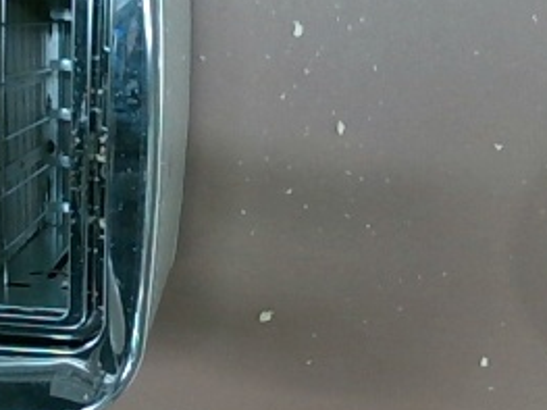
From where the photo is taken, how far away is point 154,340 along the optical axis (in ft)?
1.753

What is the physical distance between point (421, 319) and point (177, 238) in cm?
17.0

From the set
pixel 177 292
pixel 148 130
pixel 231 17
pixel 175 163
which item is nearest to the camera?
pixel 148 130

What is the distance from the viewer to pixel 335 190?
0.514 meters

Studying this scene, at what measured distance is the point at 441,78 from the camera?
19.70 inches

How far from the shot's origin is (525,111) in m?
0.507

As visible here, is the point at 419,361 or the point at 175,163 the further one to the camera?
the point at 419,361

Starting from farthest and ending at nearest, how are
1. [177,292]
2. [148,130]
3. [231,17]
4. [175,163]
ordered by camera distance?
[177,292] > [231,17] > [175,163] > [148,130]

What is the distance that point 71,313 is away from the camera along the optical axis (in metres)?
0.340

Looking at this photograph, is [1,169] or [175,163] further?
[175,163]

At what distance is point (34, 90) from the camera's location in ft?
1.164

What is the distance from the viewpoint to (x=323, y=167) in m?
0.511

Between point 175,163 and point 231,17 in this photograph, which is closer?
point 175,163

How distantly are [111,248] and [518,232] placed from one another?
0.972ft

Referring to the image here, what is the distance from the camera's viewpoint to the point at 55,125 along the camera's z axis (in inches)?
13.65

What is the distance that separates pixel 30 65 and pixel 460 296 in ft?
1.043

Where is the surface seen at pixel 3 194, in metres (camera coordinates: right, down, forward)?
(-0.116, -0.004, 0.341)

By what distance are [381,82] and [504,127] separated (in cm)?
8.3

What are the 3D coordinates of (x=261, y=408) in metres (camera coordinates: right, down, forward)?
(-0.009, 0.140, 0.548)

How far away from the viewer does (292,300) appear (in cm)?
53.1

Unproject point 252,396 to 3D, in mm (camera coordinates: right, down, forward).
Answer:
(-15, 131, 546)

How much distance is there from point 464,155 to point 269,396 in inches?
8.11

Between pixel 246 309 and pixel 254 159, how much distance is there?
0.100 m
